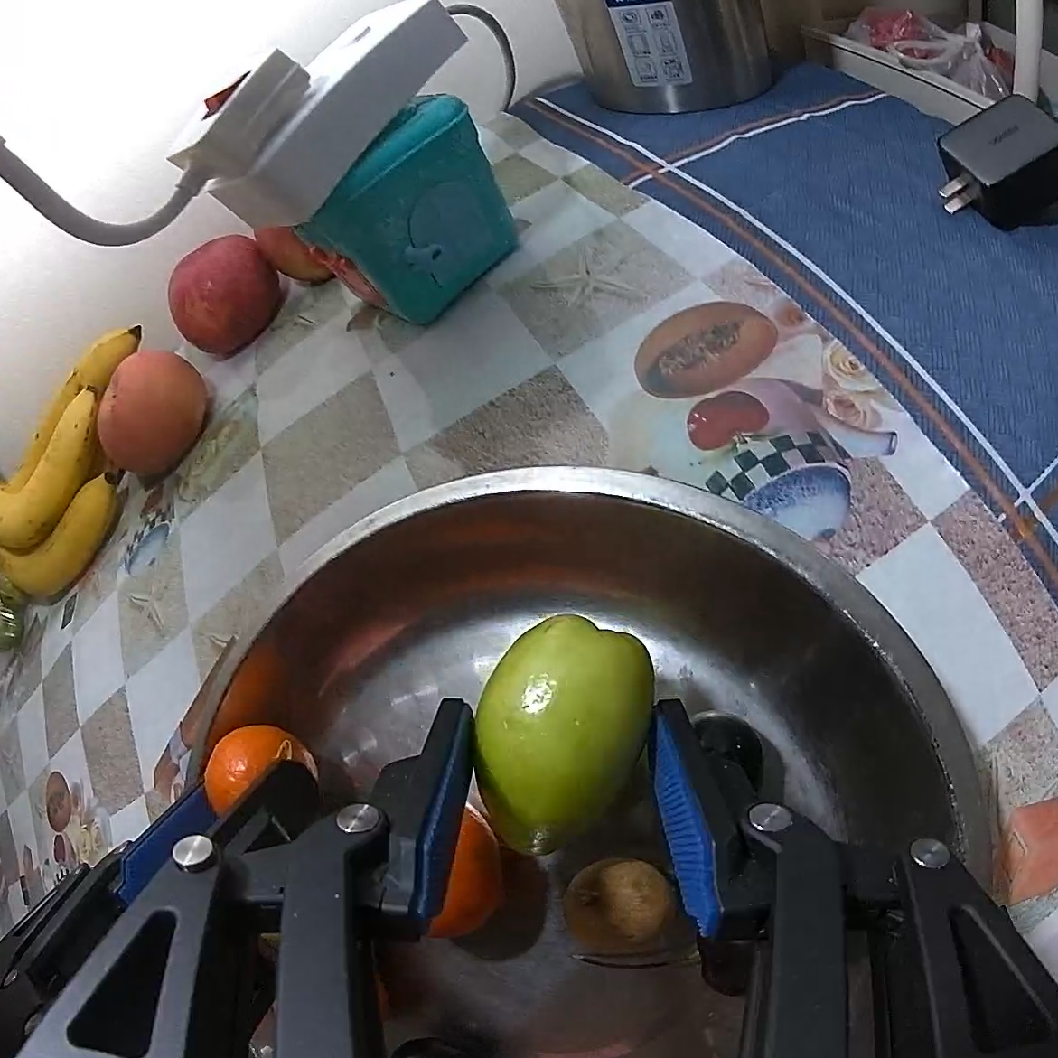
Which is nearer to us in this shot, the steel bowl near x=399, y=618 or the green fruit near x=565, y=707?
green fruit
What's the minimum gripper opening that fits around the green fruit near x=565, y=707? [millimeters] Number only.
35
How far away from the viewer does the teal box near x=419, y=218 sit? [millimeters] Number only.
185
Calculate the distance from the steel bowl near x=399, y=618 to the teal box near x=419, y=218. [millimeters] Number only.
158
